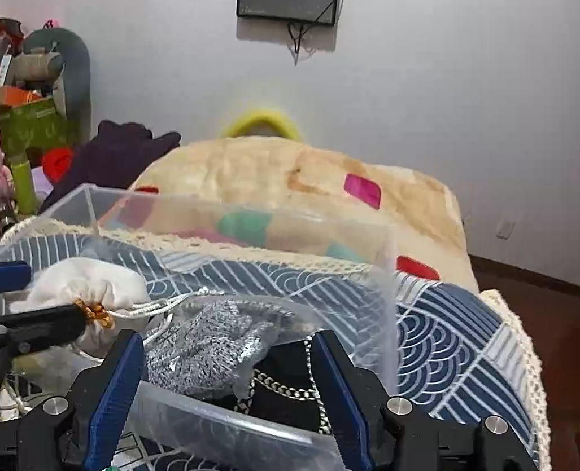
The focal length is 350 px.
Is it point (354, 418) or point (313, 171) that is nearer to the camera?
point (354, 418)

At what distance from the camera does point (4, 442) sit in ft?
0.159

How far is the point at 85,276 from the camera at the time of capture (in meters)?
0.169

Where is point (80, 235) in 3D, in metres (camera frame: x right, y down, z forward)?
(-0.179, -0.002, 0.263)

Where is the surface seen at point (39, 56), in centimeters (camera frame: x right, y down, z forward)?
(-114.4, -90.0, 119.1)

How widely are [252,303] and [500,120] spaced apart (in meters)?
1.615

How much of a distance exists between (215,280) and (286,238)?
7.6 centimetres

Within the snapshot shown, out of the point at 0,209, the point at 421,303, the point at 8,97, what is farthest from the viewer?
the point at 8,97

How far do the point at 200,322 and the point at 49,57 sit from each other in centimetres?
172.2

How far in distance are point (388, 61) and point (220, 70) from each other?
0.717 metres

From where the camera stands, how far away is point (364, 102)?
138.8 centimetres

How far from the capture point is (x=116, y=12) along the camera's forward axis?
1.243 metres

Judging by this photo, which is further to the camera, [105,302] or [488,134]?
[488,134]

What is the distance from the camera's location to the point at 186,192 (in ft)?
2.092

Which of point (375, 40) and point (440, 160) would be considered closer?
point (375, 40)

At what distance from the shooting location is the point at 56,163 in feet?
2.958

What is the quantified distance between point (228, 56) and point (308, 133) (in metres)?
0.481

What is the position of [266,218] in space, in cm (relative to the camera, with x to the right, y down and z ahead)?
(-1.7, -1.2, 25.4)

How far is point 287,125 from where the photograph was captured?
1461 millimetres

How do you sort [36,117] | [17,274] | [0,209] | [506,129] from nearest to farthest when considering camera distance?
[17,274]
[0,209]
[36,117]
[506,129]

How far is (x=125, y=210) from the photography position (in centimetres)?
27.0

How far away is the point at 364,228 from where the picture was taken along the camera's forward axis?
9.48 inches

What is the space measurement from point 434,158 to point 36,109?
1.771 meters
